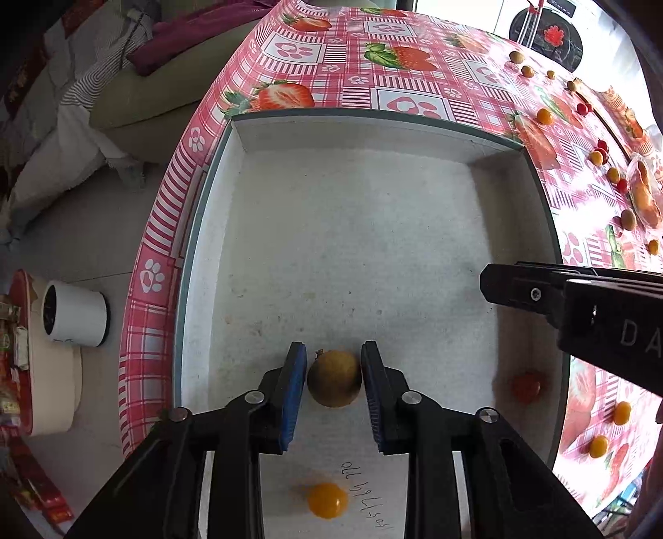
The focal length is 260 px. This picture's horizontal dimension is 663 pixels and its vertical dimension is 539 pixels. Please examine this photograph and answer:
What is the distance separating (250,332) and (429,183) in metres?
0.15

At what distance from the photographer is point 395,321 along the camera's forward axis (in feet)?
0.44

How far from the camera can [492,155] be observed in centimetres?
14.4

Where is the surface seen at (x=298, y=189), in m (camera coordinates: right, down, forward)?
(-0.023, -0.060, 0.157)

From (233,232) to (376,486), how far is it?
17.7 centimetres

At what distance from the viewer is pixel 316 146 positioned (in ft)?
0.53

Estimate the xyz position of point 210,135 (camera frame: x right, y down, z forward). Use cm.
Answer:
(-8.8, -10.4, 14.4)

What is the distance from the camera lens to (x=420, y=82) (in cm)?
19.2

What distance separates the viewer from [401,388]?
86 millimetres

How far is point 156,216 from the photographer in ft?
0.36

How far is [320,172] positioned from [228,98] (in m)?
0.11

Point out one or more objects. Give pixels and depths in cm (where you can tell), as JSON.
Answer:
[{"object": "white cylinder", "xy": [77, 316]}, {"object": "shallow white box", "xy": [356, 137], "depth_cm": 15.3}, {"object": "red fruit", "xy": [526, 386], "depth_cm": 11.3}, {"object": "brownish-yellow round fruit", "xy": [335, 377], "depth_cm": 10.5}, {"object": "orange fruit", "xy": [327, 499], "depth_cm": 9.7}]

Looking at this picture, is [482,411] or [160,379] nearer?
[482,411]

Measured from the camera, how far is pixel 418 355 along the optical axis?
13.0 cm

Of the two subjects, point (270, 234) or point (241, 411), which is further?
point (270, 234)

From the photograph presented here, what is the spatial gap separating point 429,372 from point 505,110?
0.27 m

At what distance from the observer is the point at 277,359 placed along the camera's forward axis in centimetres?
13.3
